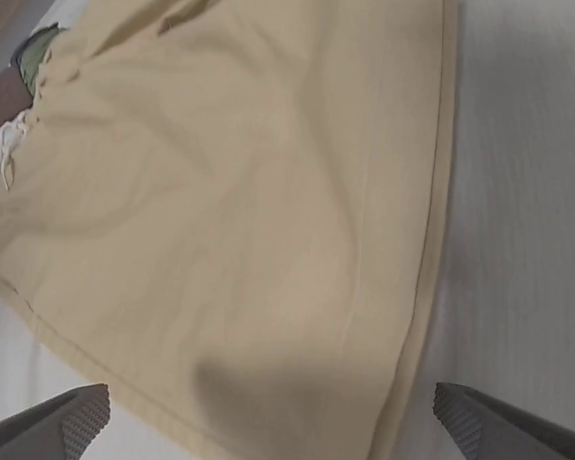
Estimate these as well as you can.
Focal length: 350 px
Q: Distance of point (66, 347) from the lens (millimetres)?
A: I'd say 178 mm.
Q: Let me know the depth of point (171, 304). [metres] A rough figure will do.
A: Approximately 0.15 m.
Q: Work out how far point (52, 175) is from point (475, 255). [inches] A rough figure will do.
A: Approximately 12 in.
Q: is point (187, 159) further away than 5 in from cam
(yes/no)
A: yes
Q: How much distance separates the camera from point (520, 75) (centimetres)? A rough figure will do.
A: The camera is 10 cm from point (520, 75).
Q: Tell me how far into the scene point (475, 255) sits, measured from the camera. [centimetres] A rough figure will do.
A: Maybe 10 cm.
